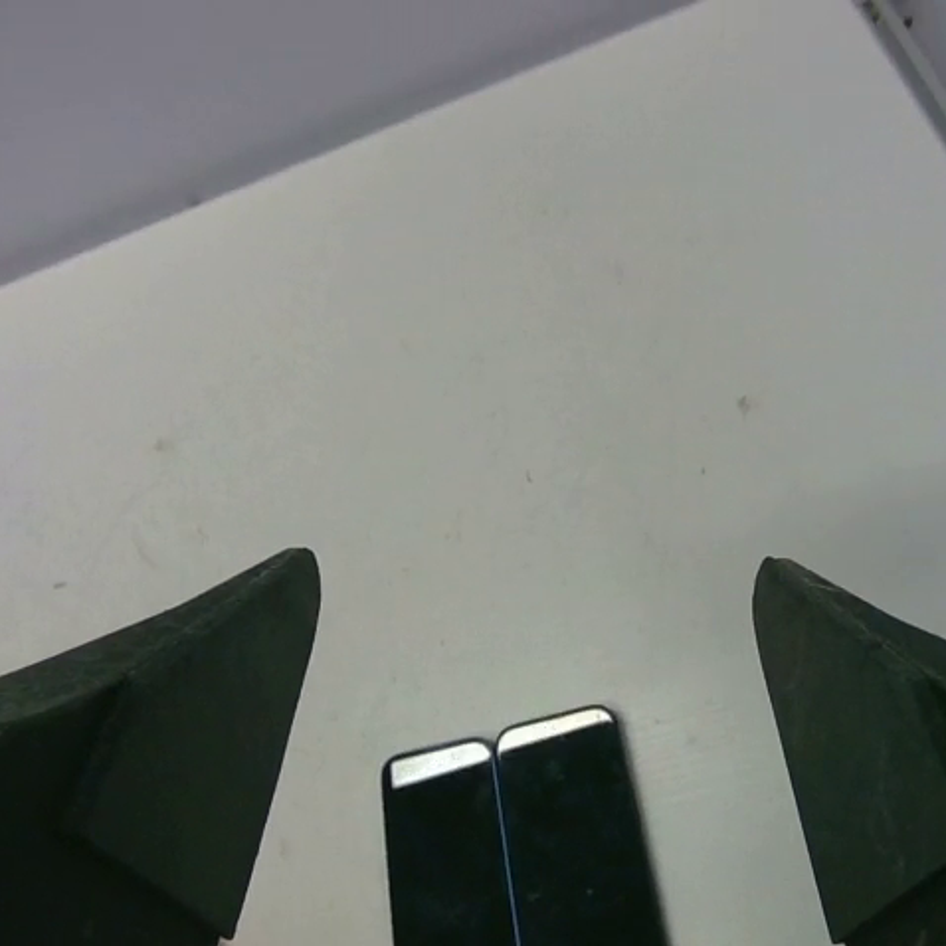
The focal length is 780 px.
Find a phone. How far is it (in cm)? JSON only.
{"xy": [582, 881], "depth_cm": 39.2}
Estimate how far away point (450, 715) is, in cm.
45.2
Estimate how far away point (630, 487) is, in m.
0.476
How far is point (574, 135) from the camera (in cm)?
60.8
